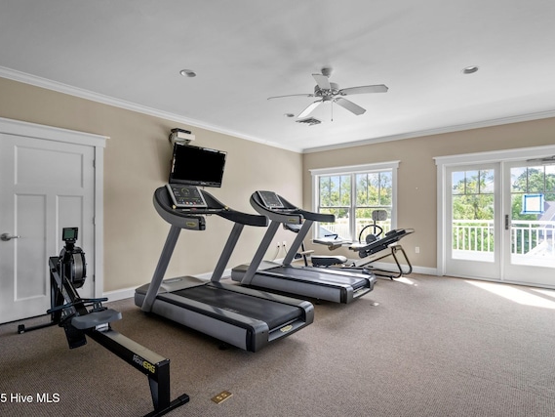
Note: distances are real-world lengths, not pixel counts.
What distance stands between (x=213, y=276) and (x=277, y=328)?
5.12 feet

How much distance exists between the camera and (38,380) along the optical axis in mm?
2332

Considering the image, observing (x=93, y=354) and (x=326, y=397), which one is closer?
(x=326, y=397)

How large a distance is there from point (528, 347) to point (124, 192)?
484 cm

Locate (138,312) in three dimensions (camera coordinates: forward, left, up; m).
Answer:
(3.79, 1.65, -1.24)

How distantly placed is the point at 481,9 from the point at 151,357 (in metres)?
3.32

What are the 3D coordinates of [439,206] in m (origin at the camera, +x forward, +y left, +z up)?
(5.68, -2.94, 0.04)

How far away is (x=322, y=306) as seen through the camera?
407cm

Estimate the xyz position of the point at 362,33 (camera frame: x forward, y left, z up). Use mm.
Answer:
(2640, -713, 1465)

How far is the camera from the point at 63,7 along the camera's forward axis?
2330 mm

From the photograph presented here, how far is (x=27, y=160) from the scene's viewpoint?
3561 millimetres

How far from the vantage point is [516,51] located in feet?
9.53

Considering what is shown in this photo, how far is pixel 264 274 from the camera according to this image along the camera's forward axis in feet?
15.6

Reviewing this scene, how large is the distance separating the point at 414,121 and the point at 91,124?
481cm

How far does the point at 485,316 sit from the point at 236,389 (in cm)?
299

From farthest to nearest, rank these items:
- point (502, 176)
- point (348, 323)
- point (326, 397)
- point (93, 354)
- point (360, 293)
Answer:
point (502, 176) > point (360, 293) > point (348, 323) > point (93, 354) > point (326, 397)

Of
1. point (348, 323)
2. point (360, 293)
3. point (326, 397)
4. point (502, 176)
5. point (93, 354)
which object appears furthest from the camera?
point (502, 176)

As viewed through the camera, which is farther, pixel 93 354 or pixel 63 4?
pixel 93 354

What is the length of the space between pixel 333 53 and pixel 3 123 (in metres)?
3.47

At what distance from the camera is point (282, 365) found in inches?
99.3

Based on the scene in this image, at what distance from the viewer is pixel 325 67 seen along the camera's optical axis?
3.26 m

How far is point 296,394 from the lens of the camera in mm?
2137

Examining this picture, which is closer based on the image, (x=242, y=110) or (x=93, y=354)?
(x=93, y=354)
